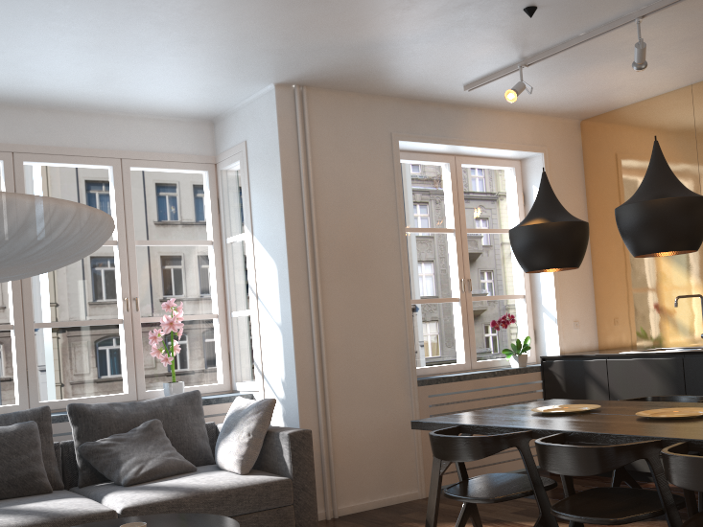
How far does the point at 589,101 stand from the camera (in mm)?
6431

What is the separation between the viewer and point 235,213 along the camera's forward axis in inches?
1251

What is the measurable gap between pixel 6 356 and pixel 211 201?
53.0m

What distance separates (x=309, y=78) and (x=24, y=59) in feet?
5.43

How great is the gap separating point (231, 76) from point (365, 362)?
2.01 meters

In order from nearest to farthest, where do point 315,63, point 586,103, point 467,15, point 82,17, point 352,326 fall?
point 82,17 < point 467,15 < point 315,63 < point 352,326 < point 586,103

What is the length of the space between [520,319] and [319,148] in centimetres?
2474

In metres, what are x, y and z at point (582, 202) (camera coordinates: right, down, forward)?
(1.90, -0.50, 6.96)

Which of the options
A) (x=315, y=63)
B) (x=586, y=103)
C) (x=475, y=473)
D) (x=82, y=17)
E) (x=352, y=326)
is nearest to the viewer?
(x=82, y=17)

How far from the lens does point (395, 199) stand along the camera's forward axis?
19.4 feet

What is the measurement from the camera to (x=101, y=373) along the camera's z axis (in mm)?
53176

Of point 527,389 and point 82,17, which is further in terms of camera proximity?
point 527,389

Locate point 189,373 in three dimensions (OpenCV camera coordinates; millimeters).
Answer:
(-10278, 6987, 53898)

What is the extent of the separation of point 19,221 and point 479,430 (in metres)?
2.33

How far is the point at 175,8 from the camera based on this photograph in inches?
165

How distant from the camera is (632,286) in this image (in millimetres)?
6598

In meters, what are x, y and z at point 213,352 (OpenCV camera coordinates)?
(-8.82, 5.69, 54.31)

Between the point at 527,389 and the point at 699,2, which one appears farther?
the point at 527,389

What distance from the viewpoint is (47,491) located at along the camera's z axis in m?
4.49

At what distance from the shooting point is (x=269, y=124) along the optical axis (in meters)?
5.56

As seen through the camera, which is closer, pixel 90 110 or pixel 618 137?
pixel 90 110

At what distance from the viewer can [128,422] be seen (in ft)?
16.4

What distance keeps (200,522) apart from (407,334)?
9.17ft
